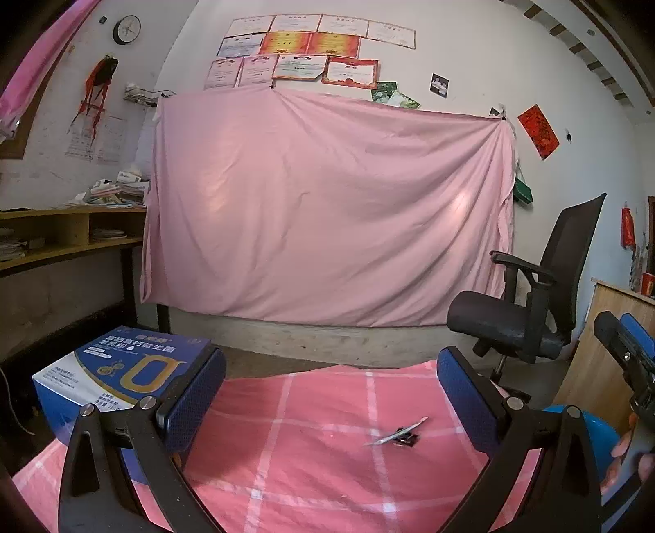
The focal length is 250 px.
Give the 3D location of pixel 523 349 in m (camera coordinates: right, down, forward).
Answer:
(0.527, 0.195, 0.509)

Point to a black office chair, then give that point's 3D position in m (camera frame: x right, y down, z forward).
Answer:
(528,304), at (0.522, 0.070, 0.500)

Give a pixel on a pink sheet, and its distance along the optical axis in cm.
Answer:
[328, 213], 106.8 cm

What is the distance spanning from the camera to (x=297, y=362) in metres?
1.233

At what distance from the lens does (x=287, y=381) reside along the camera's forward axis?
30.0 cm

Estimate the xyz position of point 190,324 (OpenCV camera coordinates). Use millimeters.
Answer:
(-757, 261, 1216)

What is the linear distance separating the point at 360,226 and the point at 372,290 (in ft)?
0.962

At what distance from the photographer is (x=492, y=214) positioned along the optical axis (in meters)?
1.032

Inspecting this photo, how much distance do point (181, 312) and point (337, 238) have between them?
3.028 feet

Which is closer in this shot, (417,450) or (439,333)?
(417,450)

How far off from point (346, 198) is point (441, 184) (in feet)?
1.506

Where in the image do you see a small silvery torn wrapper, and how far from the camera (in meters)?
(396, 435), 0.216 meters

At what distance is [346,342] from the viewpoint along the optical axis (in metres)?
1.226

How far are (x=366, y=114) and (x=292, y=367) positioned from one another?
4.146 feet

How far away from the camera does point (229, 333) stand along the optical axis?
1223mm

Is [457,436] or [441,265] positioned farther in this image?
[441,265]

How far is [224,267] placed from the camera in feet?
3.562

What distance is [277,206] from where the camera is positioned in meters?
1.054

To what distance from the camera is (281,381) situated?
11.80 inches

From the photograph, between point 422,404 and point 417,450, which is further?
point 422,404
